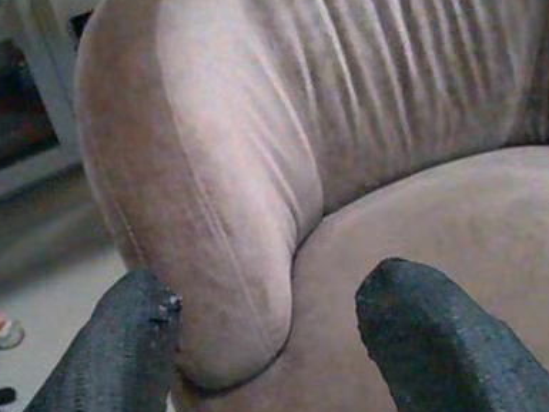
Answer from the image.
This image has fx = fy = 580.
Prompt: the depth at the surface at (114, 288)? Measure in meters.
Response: 0.094m

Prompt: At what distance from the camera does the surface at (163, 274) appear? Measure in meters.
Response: 0.492m

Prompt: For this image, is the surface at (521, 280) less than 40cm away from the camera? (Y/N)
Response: N

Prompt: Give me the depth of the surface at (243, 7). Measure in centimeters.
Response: 67.6cm

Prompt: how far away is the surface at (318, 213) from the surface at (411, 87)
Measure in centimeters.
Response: 20.2cm

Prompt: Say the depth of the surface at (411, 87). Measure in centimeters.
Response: 78.9cm

